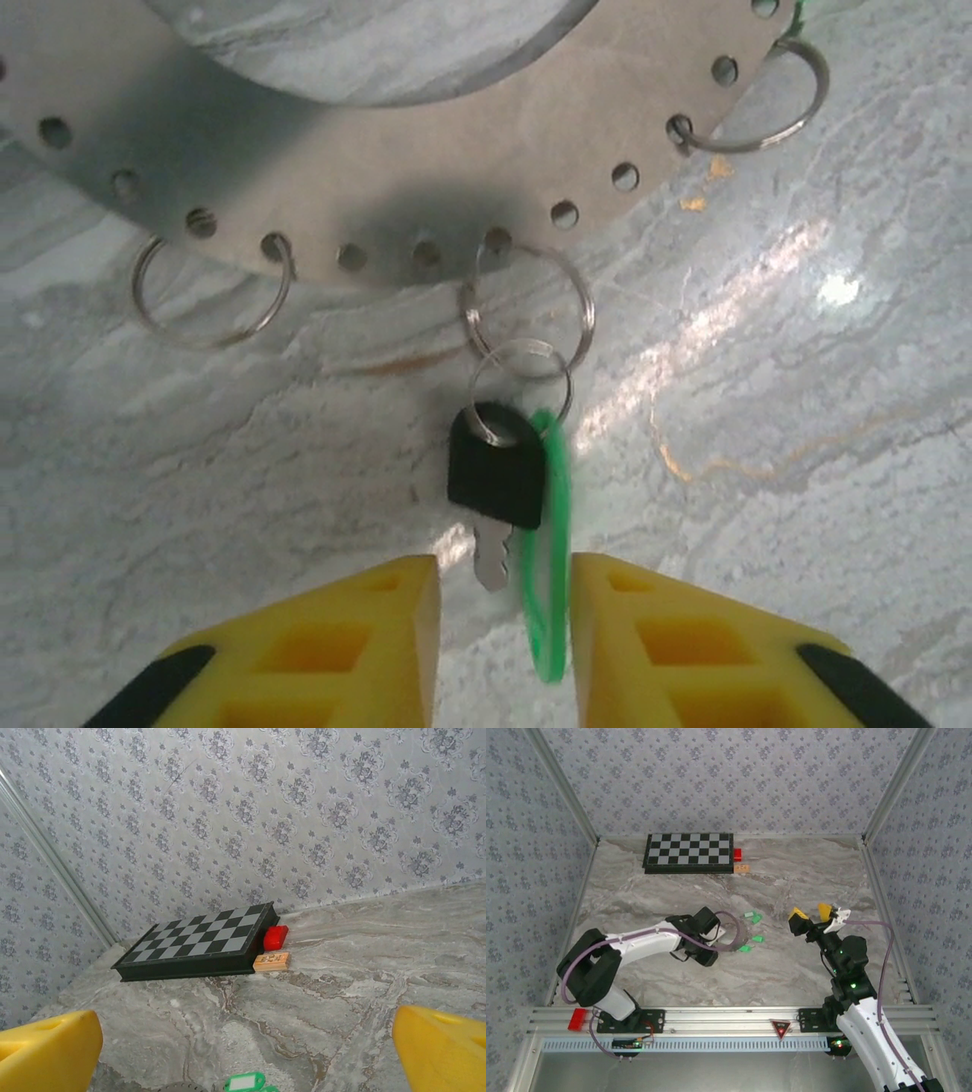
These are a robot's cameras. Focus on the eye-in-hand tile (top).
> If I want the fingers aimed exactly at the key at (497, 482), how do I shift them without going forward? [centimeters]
left: 0.1 centimeters; up: 0.6 centimeters
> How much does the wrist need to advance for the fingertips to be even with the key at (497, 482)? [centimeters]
1.9 centimeters
